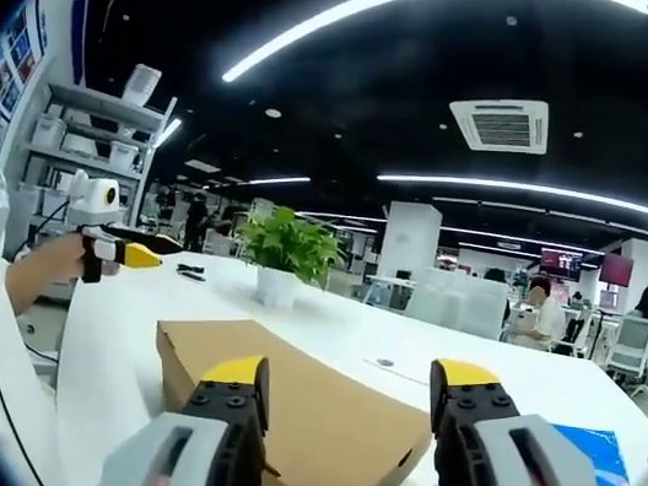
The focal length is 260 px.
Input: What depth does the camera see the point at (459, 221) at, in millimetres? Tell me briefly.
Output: From where the picture was taken, the point at (459, 221) is about 5036 millimetres away.
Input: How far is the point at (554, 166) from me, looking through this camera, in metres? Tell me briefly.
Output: The point at (554, 166) lies at roughly 2.132 metres from the camera.
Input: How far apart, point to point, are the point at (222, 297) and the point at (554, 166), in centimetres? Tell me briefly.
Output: A string stretched from the point at (222, 297) to the point at (554, 166) would measure 360.2 centimetres.
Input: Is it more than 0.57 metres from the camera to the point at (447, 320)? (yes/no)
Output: Yes
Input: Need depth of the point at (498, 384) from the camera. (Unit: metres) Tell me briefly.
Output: From the viewpoint of this photo, the point at (498, 384) is 0.066 metres away.
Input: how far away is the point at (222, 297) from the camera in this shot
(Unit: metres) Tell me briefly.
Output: Relative to the camera, the point at (222, 297) sits at a depth of 0.791 metres.
